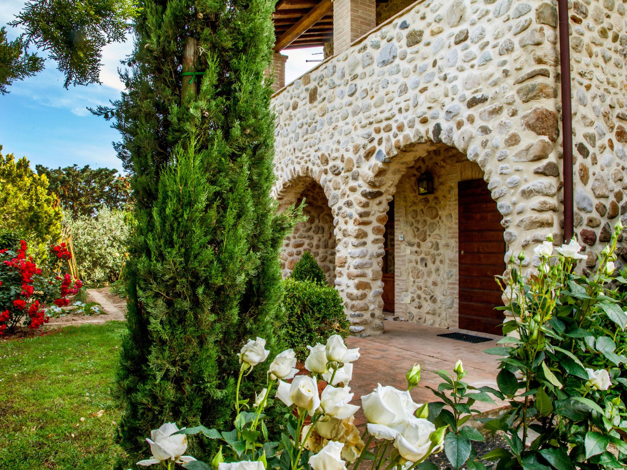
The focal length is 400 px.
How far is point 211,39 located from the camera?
1.90m

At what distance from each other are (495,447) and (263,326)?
1.67 meters

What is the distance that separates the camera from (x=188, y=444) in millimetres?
1700

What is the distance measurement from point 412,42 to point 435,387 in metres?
3.83

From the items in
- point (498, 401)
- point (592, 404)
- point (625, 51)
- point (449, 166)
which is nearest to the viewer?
point (592, 404)

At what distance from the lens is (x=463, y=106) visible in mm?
4086

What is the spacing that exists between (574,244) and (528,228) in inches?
85.7

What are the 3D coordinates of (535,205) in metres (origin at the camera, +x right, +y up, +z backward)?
(1.91, 0.26, -3.43)

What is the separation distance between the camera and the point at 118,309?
8.59 m

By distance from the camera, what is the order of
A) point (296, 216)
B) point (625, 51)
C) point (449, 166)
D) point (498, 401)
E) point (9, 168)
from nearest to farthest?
1. point (296, 216)
2. point (498, 401)
3. point (625, 51)
4. point (449, 166)
5. point (9, 168)

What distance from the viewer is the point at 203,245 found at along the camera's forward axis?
1.73 metres

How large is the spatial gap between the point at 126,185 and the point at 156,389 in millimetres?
19746

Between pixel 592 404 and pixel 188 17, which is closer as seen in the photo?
pixel 592 404

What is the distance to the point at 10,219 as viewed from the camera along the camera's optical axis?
10297 mm

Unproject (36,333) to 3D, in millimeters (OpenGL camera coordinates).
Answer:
(-4191, -1484, -6027)

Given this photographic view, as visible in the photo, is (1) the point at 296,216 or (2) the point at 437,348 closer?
(1) the point at 296,216

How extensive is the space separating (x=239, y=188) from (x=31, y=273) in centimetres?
525

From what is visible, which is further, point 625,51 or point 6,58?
point 625,51

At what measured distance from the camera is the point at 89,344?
5.26 m

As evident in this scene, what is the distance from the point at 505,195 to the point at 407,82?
1949 millimetres

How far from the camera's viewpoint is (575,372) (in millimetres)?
1471

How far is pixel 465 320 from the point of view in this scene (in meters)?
5.86

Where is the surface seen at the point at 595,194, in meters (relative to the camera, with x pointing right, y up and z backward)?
(2.58, 0.37, -3.65)
